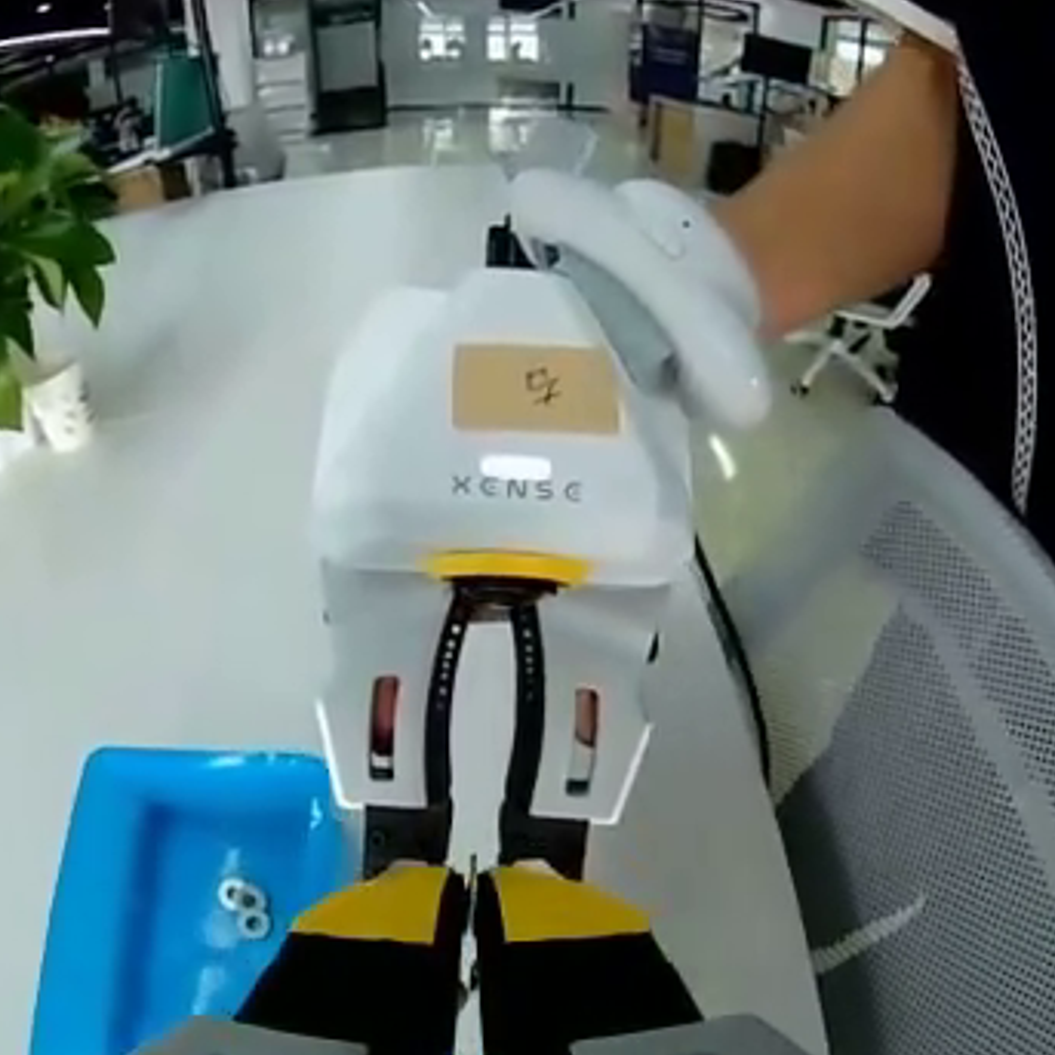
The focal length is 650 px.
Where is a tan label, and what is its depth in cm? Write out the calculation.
Position in the image: (530, 389)
Edge pixels: (452, 385), (615, 392)
Apparent size = sqrt((615 - 452)^2 + (392 - 385)^2) = 163 px
True size ≈ 2.5 cm
Depth = focal length * true size / apparent size = 650 * 2.5 / 163 = 10.0 cm
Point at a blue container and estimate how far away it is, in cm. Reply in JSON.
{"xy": [149, 955], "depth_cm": 23.8}
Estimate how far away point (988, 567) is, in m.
0.228
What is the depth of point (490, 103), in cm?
476.2
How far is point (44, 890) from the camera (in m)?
0.256
